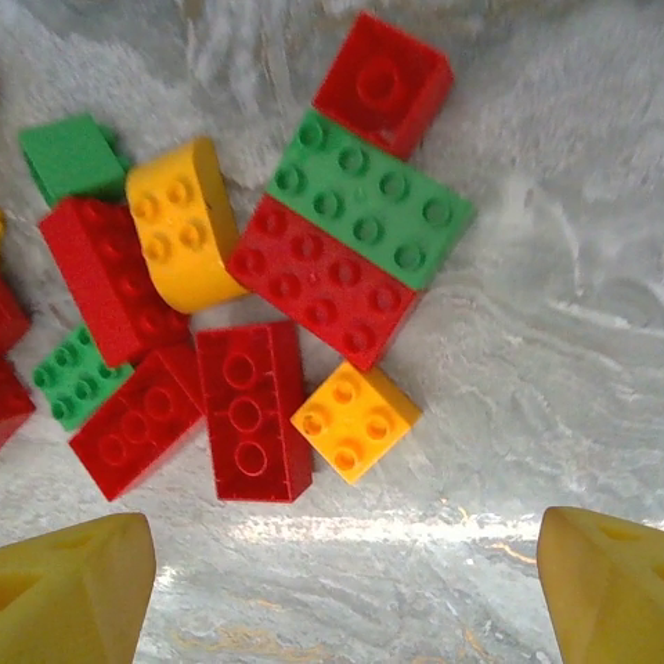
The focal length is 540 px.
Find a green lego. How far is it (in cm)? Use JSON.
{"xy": [69, 155], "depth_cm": 20.8}
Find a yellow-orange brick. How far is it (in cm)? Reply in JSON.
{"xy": [358, 414], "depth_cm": 18.3}
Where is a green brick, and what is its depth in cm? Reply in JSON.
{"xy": [399, 217], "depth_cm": 17.1}
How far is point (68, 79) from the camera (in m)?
0.232
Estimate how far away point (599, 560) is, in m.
0.074
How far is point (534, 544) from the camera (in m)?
0.186
